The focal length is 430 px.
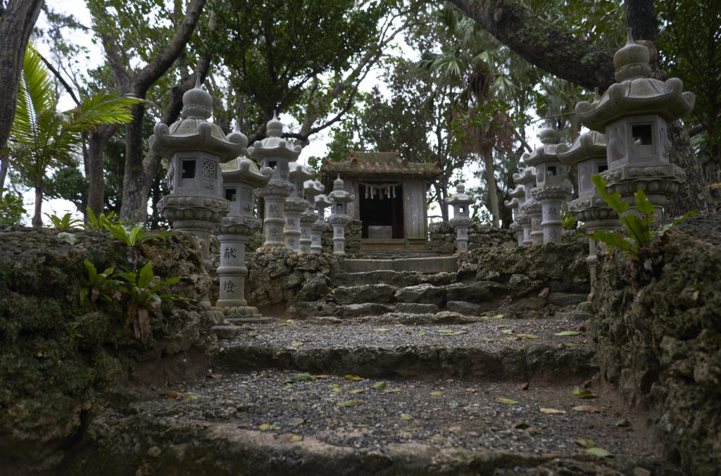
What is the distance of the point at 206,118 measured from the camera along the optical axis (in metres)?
5.56

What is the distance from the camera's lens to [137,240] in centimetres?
352

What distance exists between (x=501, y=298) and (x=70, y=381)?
5429 mm

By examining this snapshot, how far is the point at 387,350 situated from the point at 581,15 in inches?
307

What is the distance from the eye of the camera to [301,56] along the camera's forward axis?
12.1 meters

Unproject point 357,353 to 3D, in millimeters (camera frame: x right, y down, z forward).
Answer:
(-29, 1070, 4016)

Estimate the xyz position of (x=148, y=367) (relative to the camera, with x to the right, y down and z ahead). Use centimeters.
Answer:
(-168, 103, 343)

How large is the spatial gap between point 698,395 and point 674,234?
902mm

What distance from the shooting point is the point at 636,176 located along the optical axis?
13.8 feet

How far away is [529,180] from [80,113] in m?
8.20

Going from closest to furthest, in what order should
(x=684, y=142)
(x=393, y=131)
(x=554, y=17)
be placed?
(x=684, y=142) → (x=554, y=17) → (x=393, y=131)

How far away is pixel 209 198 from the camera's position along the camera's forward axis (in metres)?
5.16

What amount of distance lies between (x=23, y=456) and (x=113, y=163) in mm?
16934

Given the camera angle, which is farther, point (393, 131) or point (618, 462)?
point (393, 131)

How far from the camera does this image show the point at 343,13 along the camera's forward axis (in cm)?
1188

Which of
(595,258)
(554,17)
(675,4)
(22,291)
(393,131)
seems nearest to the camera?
(22,291)

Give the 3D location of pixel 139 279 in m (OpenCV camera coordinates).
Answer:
(-1.70, 0.32, 3.31)

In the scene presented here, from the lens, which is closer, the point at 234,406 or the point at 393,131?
the point at 234,406

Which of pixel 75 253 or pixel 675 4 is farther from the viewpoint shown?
pixel 675 4

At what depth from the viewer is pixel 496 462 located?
2316 millimetres

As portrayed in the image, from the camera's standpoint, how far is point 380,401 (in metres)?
3.27

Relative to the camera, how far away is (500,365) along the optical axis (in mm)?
3740

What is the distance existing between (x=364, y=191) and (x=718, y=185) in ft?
55.8
